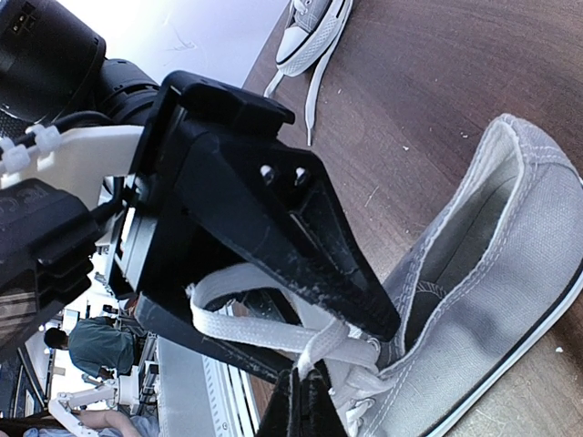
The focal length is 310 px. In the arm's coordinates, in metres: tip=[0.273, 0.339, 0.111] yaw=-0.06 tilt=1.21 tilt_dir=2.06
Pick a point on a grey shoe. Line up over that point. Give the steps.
Grey shoe: pixel (488, 278)
Where the gripper would land: (363, 378)
Offset right in the image: about 0.046 m
Offset up in the image: about 0.032 m
Image right, in the arm's axes = (cos(yaw), sin(yaw)) = (cos(-0.06), sin(-0.06)) = (0.998, -0.060)
Image up, in the arm's axes = (-sin(yaw), cos(yaw)) = (0.060, 0.998)
Move = offset right * image right + offset up * image up = 0.046 * (0.998, -0.060) + 0.032 * (0.060, 0.998) = (0.048, 0.029) m
Goal = tip + move = (0.273, 0.339) + (0.048, 0.029) = (0.321, 0.368) m
Distance to move = sqrt(0.048^2 + 0.029^2) = 0.056 m
Lined up before moving (within 0.02 m)? 0.056 >= 0.02, so no
